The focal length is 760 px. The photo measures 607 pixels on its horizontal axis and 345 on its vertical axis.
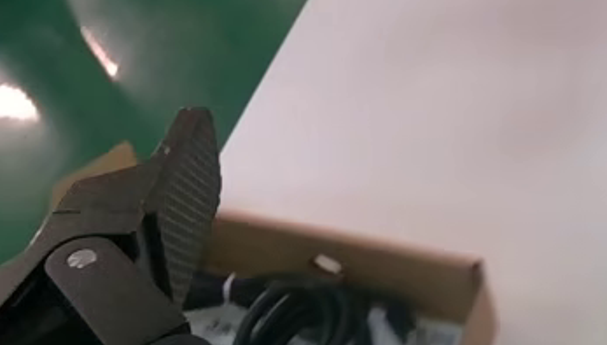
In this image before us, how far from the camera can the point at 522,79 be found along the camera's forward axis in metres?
0.470

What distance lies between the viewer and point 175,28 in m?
2.009

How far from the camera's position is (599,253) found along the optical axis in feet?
1.251

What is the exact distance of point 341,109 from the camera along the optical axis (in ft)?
1.637

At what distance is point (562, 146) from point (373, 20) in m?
0.181

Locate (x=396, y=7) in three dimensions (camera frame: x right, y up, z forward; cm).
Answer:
(6.9, 12.1, 54.8)

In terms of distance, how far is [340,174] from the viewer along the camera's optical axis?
18.33 inches

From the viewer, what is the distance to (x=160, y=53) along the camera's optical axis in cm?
195.5

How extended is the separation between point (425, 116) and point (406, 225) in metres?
0.080

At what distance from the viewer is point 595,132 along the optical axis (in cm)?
42.8

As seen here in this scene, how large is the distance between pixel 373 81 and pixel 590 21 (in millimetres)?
152

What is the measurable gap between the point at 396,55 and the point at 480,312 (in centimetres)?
21.9

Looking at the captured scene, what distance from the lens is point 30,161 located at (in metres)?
1.784

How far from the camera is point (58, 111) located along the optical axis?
1.888 m

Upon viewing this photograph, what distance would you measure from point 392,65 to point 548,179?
0.143m

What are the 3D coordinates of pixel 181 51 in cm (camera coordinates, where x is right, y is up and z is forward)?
(-30.0, 30.7, 194.4)

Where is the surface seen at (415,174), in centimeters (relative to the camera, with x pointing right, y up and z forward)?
(6.7, -0.1, 44.9)
